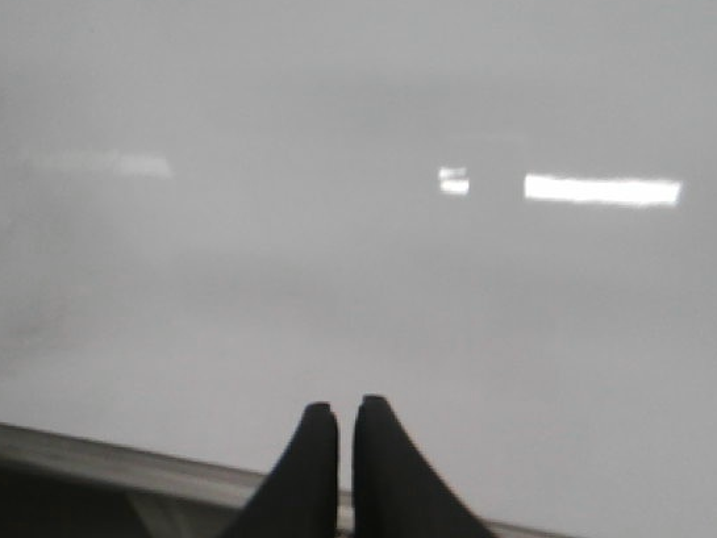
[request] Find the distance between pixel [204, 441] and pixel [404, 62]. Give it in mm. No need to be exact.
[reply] 201
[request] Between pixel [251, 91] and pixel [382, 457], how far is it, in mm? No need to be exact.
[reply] 217
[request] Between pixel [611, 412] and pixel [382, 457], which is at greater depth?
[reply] pixel [611, 412]
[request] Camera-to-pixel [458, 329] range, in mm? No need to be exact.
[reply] 279
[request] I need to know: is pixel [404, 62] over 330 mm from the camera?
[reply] No
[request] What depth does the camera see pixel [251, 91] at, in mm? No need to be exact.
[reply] 276
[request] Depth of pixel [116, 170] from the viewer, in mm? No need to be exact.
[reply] 297
